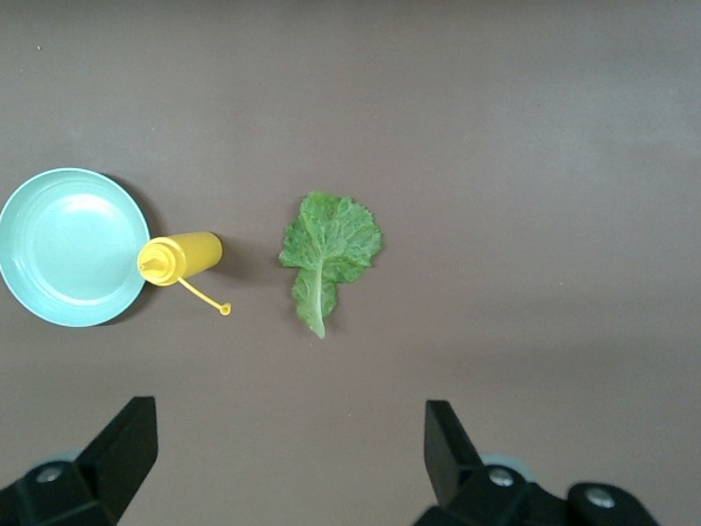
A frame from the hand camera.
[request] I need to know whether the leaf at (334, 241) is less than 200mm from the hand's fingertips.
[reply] No.
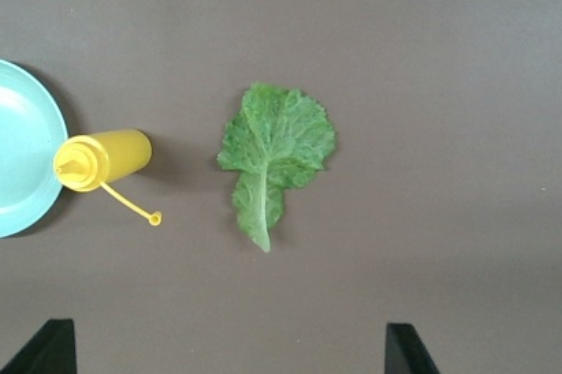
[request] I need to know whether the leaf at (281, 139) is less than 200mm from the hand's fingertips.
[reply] No.
